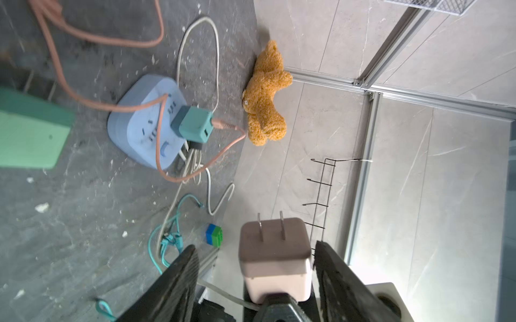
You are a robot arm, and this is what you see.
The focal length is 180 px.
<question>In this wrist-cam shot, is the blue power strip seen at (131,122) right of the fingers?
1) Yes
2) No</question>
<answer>2) No</answer>
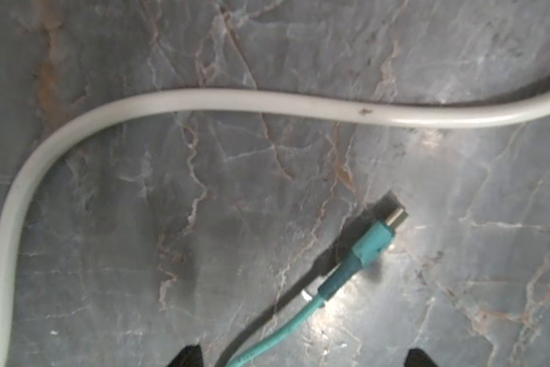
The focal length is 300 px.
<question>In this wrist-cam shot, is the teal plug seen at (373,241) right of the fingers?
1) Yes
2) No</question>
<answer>1) Yes</answer>
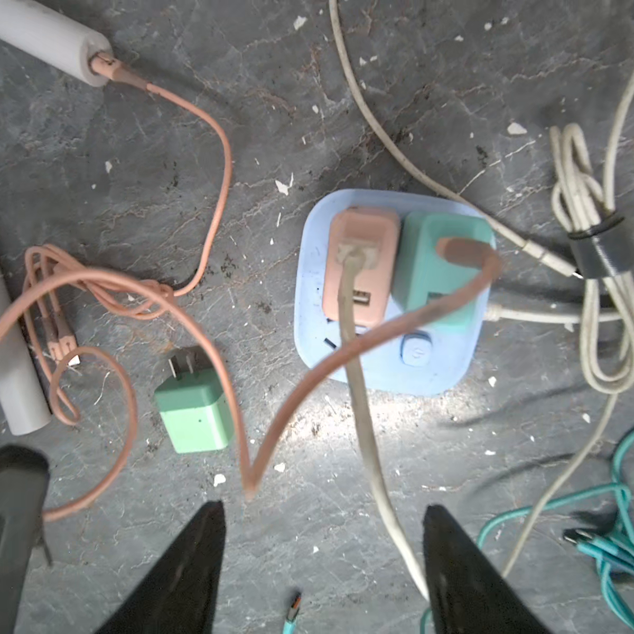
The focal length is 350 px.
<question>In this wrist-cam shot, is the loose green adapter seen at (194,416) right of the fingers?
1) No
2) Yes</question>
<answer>1) No</answer>
